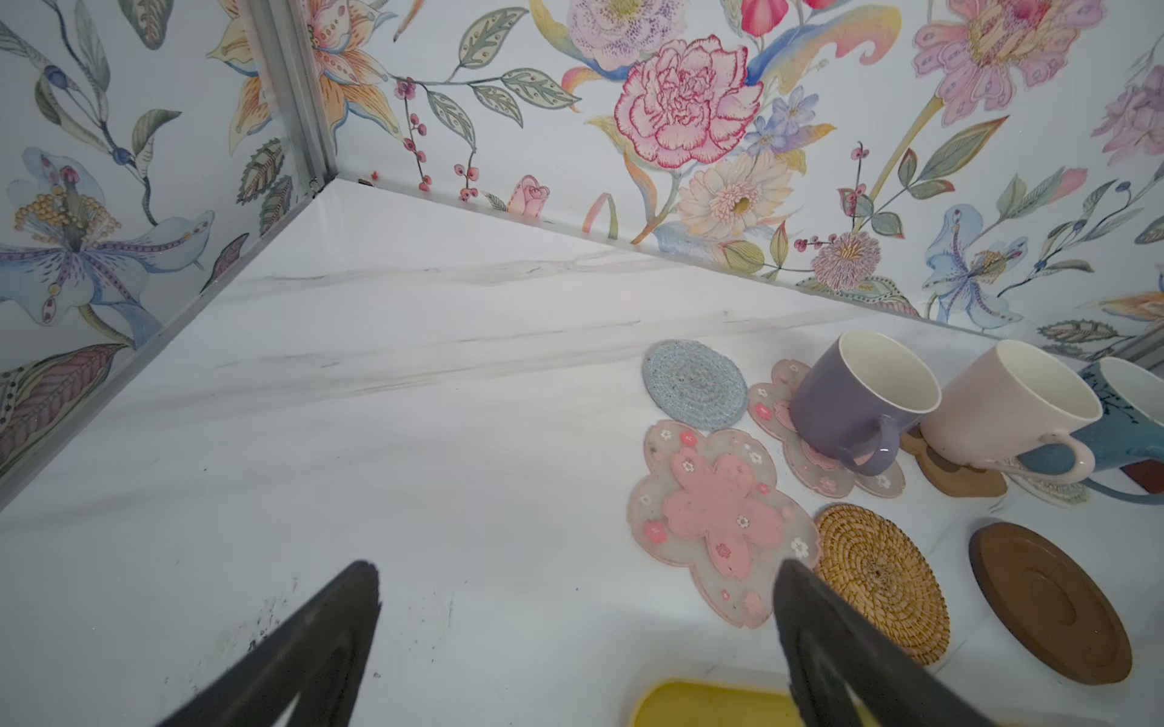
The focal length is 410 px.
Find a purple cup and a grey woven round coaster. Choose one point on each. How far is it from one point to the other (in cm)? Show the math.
Purple cup: pixel (834, 412), depth ≈ 35.6 cm
Grey woven round coaster: pixel (697, 387), depth ≈ 40.7 cm
Gap in the image plane ≈ 10.6 cm
Depth gap = 40.7 − 35.6 = 5.1 cm
Distance = √(gap in the image plane² + depth gap²) = √(10.6² + 5.1²) = 11.8 cm
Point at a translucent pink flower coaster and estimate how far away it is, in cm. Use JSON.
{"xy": [713, 521], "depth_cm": 32.5}
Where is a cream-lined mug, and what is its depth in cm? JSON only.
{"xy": [1016, 404], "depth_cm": 34.1}
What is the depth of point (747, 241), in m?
0.57
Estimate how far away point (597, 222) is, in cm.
57.2
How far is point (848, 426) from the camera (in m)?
0.35
